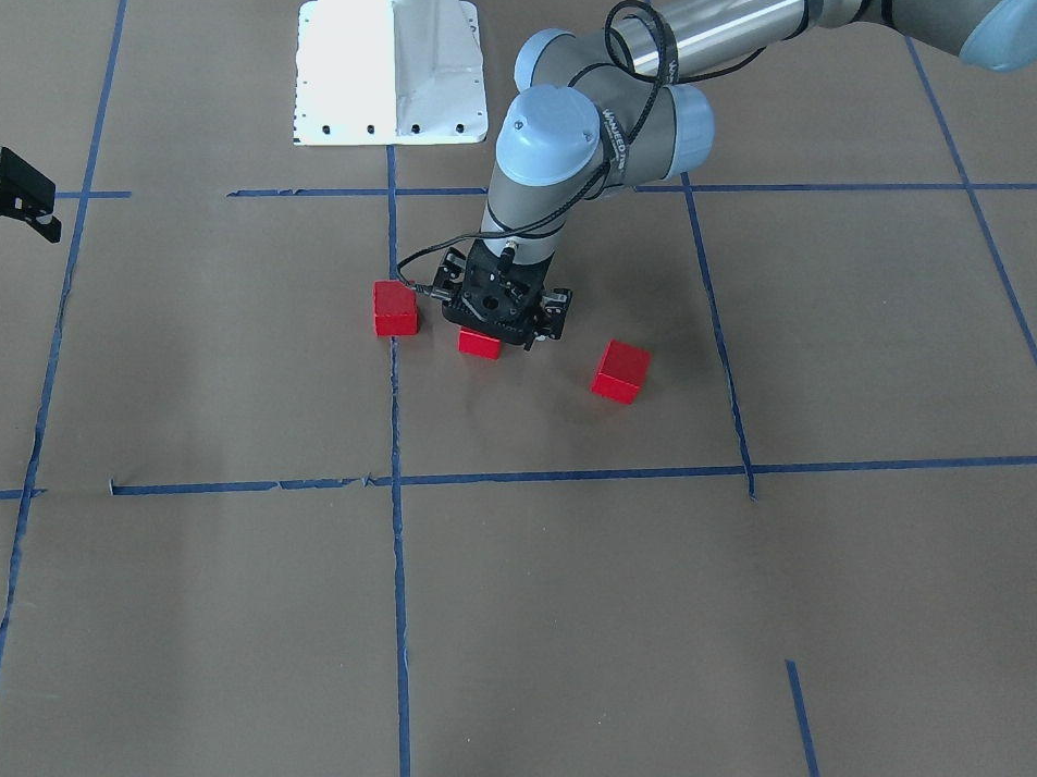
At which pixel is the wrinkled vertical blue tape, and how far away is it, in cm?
(694, 227), 99.7 cm
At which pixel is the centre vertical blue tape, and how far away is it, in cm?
(402, 621), 77.6 cm
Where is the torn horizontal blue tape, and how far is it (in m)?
(195, 488), 0.820 m
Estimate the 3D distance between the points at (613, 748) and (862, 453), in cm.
44.6
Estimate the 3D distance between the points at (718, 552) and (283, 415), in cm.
50.7
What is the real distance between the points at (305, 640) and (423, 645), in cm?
12.1
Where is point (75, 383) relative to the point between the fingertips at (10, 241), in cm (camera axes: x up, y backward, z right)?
-12.7, -18.8, -3.4
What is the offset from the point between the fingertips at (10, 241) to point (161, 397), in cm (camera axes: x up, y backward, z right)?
-14.3, -18.6, 6.5
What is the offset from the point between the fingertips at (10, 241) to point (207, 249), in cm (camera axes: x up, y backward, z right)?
4.4, -27.6, 8.9
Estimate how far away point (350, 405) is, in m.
0.872
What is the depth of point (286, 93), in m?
1.060
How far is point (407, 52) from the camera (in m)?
0.981
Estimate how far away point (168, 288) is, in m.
0.921
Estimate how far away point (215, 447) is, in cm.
84.4
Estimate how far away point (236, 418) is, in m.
0.856
